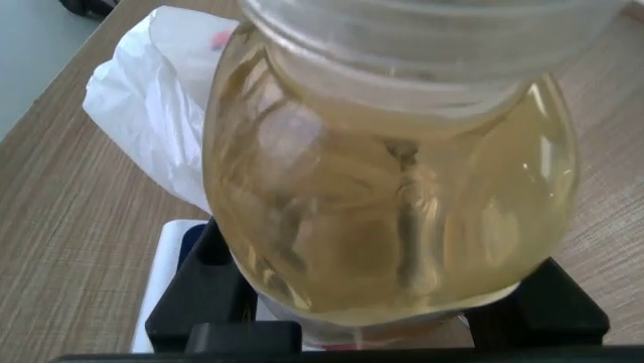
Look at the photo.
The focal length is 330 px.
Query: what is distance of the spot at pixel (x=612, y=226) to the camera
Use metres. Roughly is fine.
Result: Roughly 0.26 metres
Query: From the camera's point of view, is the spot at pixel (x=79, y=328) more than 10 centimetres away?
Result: Yes
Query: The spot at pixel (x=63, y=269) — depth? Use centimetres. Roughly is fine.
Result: Roughly 18 centimetres
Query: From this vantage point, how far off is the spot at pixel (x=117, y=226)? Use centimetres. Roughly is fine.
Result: Roughly 21 centimetres
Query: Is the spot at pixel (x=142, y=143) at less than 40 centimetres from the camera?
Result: Yes
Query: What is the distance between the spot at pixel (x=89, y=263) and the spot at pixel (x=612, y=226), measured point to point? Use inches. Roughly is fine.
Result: Roughly 15 inches
